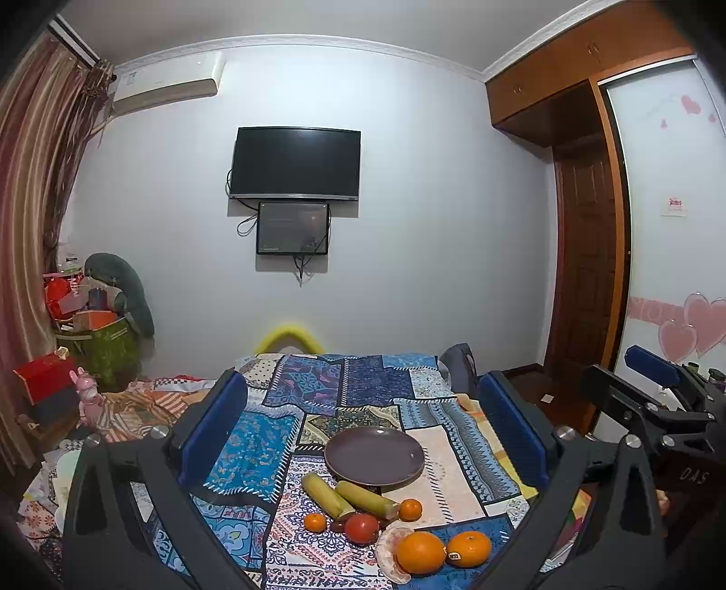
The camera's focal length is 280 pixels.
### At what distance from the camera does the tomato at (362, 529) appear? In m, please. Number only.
0.279

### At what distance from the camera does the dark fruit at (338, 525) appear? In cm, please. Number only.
30.4

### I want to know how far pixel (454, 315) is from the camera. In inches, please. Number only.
72.6

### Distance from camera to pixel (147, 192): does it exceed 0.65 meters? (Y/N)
Y.

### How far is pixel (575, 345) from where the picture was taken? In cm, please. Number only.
172.4

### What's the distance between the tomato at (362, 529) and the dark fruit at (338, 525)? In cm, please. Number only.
4.8

